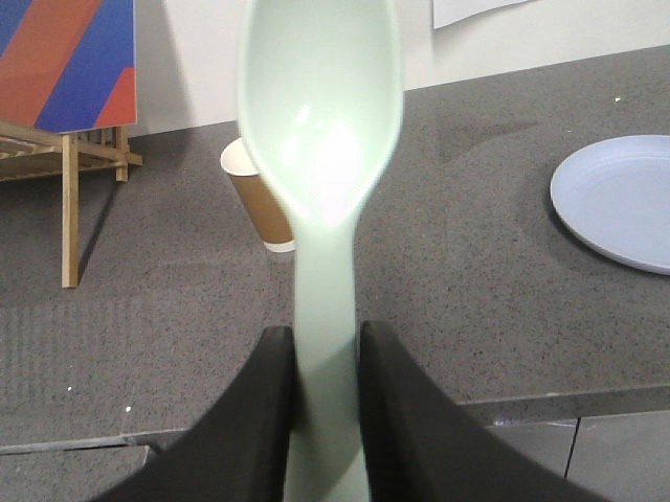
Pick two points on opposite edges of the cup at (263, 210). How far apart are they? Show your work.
Actual span ≈ 14.7 cm
Endpoints: (228, 145), (286, 251)
Span in pixels = √((286 - 228)² + (251 - 145)²) = 121 px
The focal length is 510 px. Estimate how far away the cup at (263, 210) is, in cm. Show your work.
Distance from the camera = focal length · actual span / span in pixels = 510 · 14.7 / 121 = 62.0 cm
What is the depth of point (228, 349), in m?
0.546
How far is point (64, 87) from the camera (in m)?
0.685
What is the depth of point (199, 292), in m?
0.619
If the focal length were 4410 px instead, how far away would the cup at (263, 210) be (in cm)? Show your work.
Distance from the camera = focal length · actual span / span in pixels = 4410 · 14.7 / 121 = 535.8 cm
